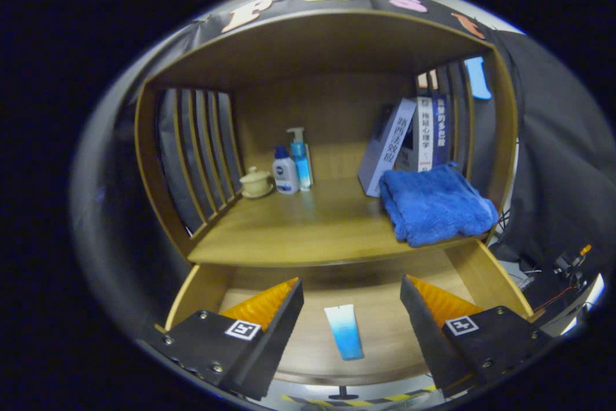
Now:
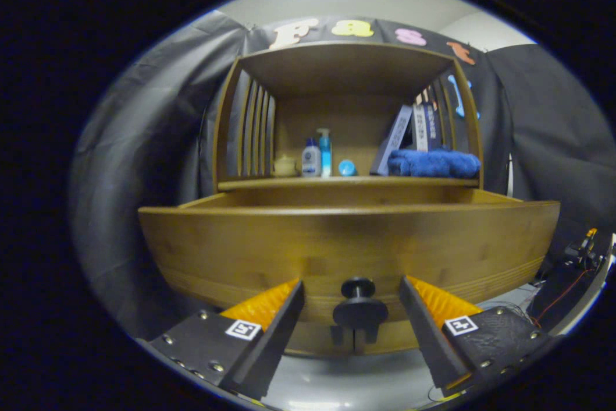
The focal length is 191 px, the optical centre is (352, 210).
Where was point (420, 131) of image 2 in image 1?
[425, 136]
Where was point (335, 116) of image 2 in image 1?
[309, 106]
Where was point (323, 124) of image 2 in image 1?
[295, 120]
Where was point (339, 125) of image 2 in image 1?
[316, 118]
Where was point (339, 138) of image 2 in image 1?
[318, 134]
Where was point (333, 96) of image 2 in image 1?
[304, 78]
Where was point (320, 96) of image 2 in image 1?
[287, 80]
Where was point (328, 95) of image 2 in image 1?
[298, 78]
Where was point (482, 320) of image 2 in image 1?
on the gripper
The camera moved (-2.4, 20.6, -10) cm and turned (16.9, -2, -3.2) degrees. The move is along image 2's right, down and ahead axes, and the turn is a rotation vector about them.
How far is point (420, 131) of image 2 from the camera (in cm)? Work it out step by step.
In image 1: (425, 136)
Lens distortion: too large to triangulate
Depth by eye ≈ 48.1 cm
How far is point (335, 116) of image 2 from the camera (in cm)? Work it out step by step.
In image 1: (309, 106)
Lens distortion: too large to triangulate
Depth by eye ≈ 62.9 cm
